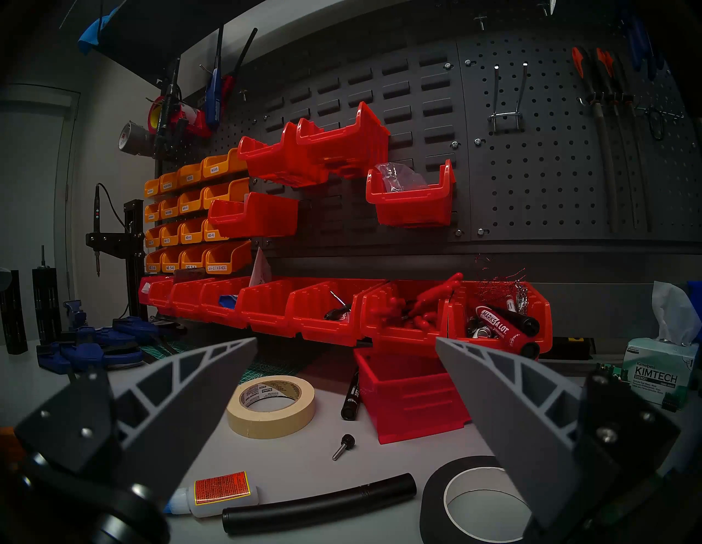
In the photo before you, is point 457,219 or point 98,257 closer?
point 457,219

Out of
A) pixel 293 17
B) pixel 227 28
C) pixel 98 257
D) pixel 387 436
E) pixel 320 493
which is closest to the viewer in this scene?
pixel 320 493

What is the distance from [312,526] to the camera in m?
0.174

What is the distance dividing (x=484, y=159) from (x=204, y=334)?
2.401 ft

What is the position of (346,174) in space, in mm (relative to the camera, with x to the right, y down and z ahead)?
(0, -170, 469)

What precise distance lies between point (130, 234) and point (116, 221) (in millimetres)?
895

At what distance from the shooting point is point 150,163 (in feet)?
3.491

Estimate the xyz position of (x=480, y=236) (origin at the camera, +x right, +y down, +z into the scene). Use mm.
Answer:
(223, -56, 431)

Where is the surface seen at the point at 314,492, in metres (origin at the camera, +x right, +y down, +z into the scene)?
(-0.028, 0.197, 0.210)

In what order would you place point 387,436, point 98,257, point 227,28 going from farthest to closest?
point 227,28 > point 98,257 > point 387,436

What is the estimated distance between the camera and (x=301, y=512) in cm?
17.4

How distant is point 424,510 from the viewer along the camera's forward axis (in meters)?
0.165

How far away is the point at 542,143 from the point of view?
376 millimetres

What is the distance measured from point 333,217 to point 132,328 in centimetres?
54.1

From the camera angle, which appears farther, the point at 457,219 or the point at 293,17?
the point at 293,17

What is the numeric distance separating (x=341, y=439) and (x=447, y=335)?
166 mm

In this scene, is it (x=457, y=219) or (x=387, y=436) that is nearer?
(x=387, y=436)

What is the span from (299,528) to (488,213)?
0.470 metres

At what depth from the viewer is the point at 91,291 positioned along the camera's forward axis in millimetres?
1507

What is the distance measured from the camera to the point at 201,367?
76mm

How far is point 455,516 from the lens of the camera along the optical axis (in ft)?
0.567

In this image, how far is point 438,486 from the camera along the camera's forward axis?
0.184 meters

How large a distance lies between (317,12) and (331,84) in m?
0.376
